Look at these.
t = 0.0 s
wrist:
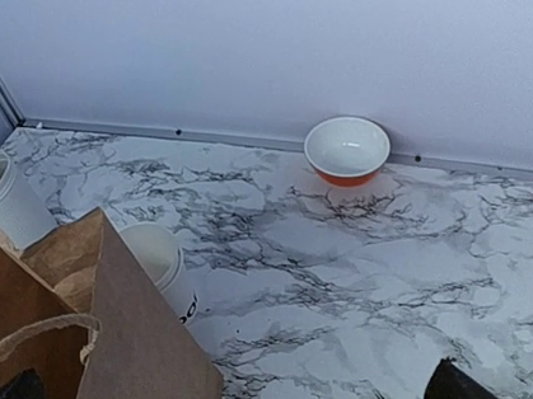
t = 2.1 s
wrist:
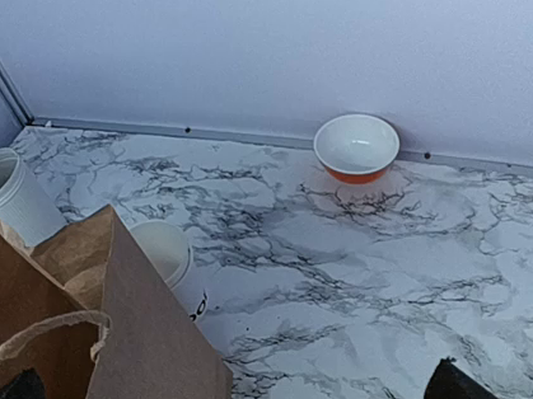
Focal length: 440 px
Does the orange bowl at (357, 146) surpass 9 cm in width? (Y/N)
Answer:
Y
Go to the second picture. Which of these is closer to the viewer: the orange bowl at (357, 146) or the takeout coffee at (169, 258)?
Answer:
The nearer one is the takeout coffee.
